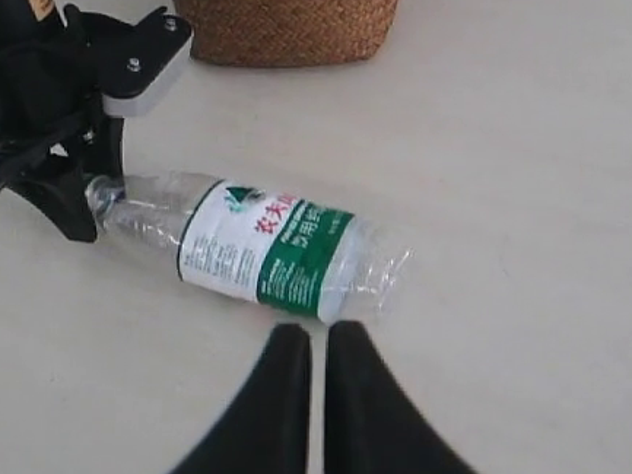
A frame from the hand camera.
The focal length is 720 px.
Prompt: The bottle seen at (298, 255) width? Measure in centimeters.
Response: about 6.7cm

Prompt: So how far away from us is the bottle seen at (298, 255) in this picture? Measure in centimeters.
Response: about 40.5cm

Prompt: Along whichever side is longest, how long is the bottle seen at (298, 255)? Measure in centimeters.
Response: about 20.2cm

